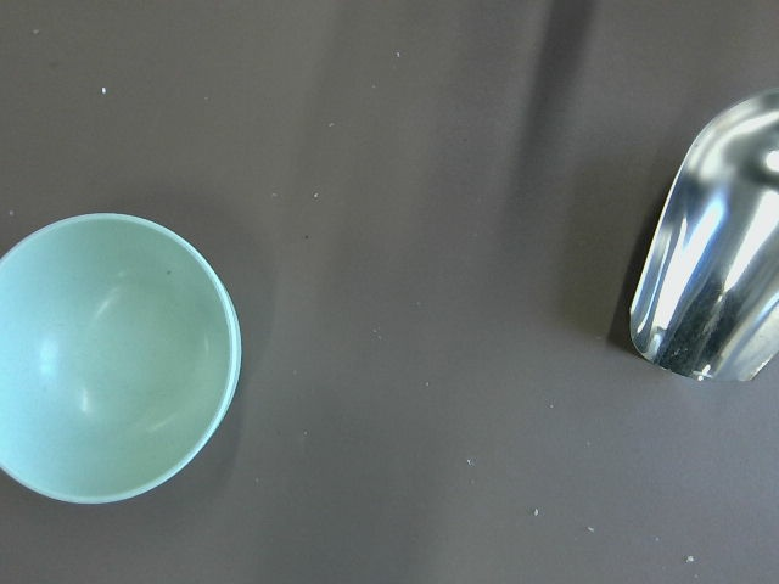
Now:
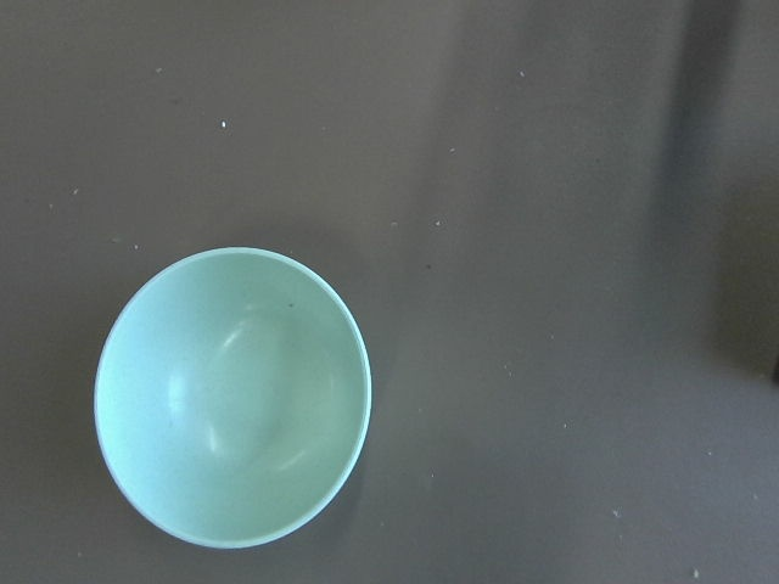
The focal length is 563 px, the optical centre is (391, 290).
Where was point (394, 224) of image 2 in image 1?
[274, 195]
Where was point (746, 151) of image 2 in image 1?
[594, 136]
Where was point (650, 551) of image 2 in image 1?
[498, 495]
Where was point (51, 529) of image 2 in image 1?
out of view
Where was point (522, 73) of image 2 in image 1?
[398, 53]
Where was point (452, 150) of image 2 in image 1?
[330, 124]
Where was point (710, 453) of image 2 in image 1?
[552, 407]
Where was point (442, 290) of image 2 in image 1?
[318, 259]
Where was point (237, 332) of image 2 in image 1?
[114, 298]
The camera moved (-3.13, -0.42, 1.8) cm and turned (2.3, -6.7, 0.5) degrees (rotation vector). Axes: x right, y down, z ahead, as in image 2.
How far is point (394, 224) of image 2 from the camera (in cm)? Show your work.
Same point in image 1: (274, 195)
Lens distortion: small
With the camera's turn undone = (274, 195) rotated by (-2.3, 6.7, -0.5) degrees = (341, 220)
Disparity in x = 341 - 394 = -53 px
Pixels from centre = 341 - 391 = -50 px
Depth = (focal length * move right - pixels from centre * move ahead) / disparity = (563 * (-3.13) - (-50) * 1.8) / (-53) = (-1762.19 - (-90)) / (-53) = -1672.19 / (-53) = 31.6 cm
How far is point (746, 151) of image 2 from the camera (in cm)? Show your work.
Same point in image 1: (594, 136)
Lens distortion: small
With the camera's turn undone = (594, 136) rotated by (-2.3, 6.7, -0.5) degrees = (668, 151)
Disparity in x = 668 - 746 = -78 px
Pixels from centre = 668 - 391 = 277 px
Depth = (focal length * move right - pixels from centre * move ahead) / disparity = (563 * (-3.13) - 277 * 1.8) / (-78) = (-1762.19 - 498.6) / (-78) = -2260.79 / (-78) = 29.0 cm
